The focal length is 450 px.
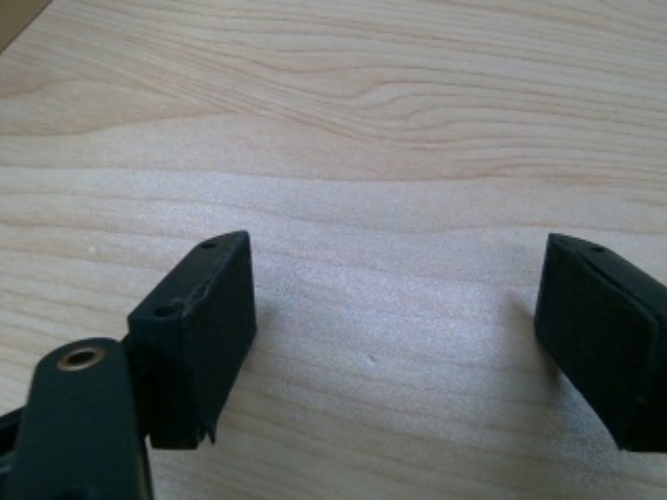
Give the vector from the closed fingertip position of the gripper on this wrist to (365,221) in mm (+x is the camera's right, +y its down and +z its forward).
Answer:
(-7, -14, 7)

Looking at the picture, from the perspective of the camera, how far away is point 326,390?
9.9 centimetres

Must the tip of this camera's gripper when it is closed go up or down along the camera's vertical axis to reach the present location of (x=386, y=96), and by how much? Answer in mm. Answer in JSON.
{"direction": "up", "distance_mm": 54}

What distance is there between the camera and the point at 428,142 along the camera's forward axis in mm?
131

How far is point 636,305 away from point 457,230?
0.055 meters

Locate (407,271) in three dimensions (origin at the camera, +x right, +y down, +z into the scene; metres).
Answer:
(0.018, 0.005, 0.111)

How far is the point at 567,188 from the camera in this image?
0.397 ft

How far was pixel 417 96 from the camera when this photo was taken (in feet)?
0.458

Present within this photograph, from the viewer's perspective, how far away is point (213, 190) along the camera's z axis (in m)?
0.126

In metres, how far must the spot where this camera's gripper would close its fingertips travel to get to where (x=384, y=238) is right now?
0.011

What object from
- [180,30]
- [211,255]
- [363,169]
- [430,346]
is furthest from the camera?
[180,30]

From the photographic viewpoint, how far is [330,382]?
0.100 meters

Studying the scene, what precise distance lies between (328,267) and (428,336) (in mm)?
29

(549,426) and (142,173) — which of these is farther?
(142,173)

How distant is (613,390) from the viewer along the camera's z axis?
0.068m

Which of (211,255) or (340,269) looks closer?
(211,255)

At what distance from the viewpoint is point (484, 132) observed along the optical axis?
13.2 cm

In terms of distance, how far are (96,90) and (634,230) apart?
0.535ft

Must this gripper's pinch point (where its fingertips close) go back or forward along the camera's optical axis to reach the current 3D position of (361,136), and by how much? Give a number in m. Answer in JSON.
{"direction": "forward", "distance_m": 0.021}

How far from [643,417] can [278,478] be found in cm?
6.6

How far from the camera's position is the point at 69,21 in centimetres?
16.3

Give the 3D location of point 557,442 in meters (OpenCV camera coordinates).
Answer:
(0.047, 0.040, 0.091)

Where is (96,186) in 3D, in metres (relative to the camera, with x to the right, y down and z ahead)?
(-0.065, -0.018, 0.128)

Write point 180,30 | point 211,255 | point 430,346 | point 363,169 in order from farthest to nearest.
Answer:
1. point 180,30
2. point 363,169
3. point 430,346
4. point 211,255

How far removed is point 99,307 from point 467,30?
0.469ft

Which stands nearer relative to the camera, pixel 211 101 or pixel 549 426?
pixel 549 426
